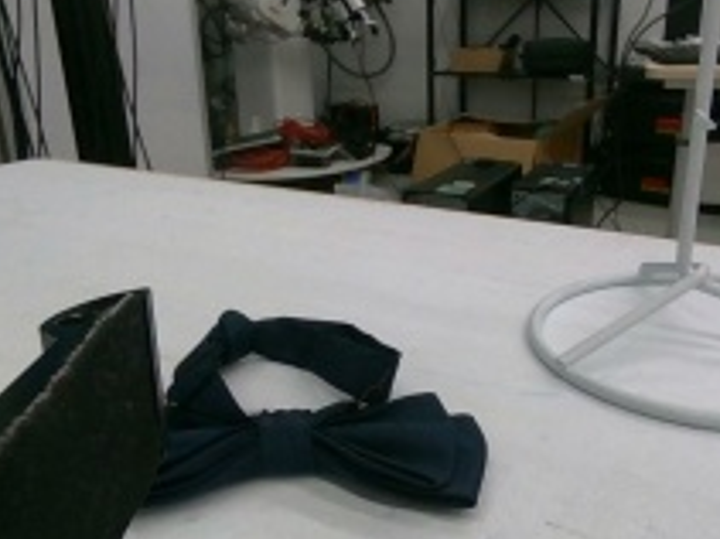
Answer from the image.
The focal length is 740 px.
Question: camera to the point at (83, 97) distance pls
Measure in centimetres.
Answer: 140.8 centimetres

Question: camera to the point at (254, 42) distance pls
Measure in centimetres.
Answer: 314.6 centimetres

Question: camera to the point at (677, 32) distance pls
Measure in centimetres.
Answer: 169.6 centimetres

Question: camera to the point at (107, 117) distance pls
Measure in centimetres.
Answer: 143.4 centimetres

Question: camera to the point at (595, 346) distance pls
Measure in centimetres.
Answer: 27.5 centimetres

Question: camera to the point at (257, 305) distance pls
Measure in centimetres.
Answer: 34.9 centimetres

